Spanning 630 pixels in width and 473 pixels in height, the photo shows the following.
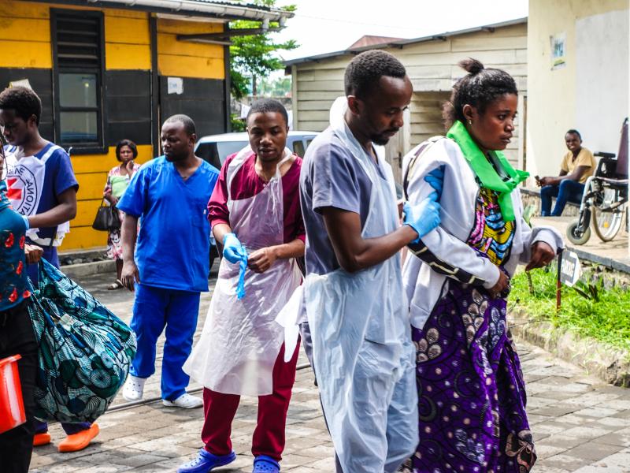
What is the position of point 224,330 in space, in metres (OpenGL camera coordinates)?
(-0.45, -0.46, -4.91)

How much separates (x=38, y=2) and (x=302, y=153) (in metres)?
4.18

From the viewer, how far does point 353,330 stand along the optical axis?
11.6 ft

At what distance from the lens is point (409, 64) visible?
21.3m

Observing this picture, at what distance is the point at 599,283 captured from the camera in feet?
28.5

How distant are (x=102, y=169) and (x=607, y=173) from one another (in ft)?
22.8

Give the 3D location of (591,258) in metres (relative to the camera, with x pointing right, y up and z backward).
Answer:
(2.52, -0.20, -9.12)

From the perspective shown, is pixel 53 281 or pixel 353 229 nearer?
pixel 353 229

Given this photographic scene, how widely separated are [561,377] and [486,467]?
3.39m

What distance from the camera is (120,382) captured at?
14.1 feet

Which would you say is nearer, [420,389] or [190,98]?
[420,389]

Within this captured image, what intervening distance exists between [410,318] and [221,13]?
11750mm

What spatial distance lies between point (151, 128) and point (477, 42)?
7.91 m

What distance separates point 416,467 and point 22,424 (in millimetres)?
1526

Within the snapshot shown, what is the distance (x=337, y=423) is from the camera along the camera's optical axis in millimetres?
3545

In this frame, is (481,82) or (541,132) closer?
(481,82)

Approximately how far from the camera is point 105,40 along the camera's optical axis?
1424 cm

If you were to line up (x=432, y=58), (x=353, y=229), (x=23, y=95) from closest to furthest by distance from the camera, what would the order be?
(x=353, y=229), (x=23, y=95), (x=432, y=58)

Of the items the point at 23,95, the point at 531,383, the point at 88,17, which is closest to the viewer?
the point at 23,95

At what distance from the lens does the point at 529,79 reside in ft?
52.7

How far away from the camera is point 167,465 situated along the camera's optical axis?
201 inches

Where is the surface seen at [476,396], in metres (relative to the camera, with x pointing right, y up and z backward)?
(0.60, -0.60, -3.75)

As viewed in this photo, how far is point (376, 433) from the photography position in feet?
11.5
